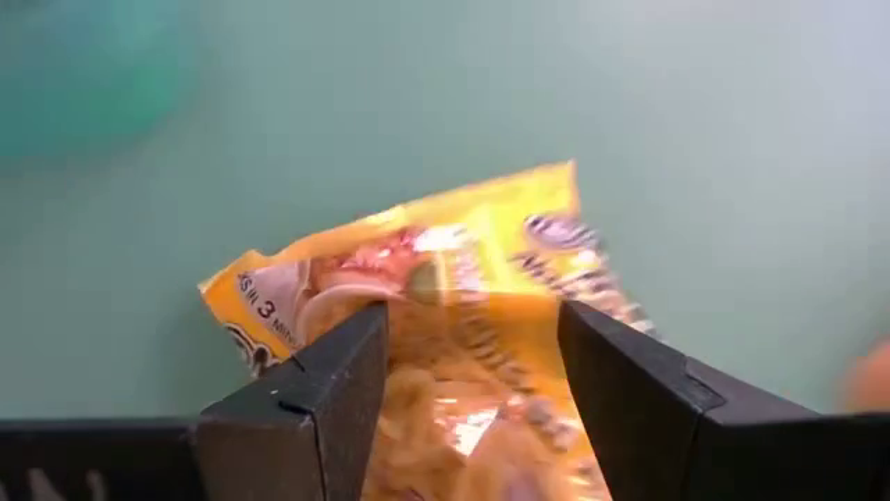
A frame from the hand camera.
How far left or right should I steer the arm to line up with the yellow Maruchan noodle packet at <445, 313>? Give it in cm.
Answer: left by 1.0 centimetres
